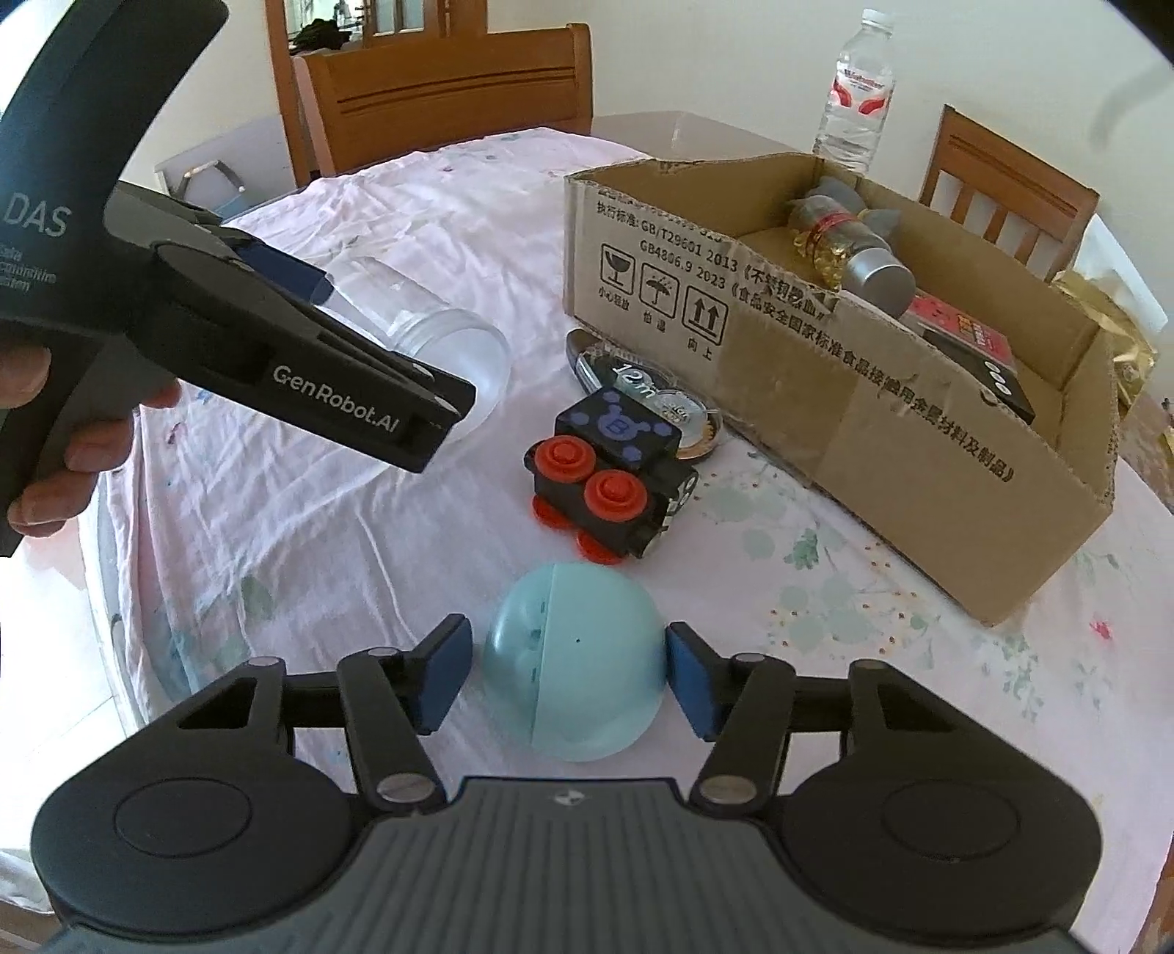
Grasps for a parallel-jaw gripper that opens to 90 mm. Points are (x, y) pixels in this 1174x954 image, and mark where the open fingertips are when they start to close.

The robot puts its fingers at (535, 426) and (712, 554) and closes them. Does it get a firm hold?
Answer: Yes

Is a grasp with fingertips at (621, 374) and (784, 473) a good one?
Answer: No

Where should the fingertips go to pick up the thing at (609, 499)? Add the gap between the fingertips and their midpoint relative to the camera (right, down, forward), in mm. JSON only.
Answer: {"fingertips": [[539, 434], [698, 550]], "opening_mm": 74, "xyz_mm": [16, -5, 191]}

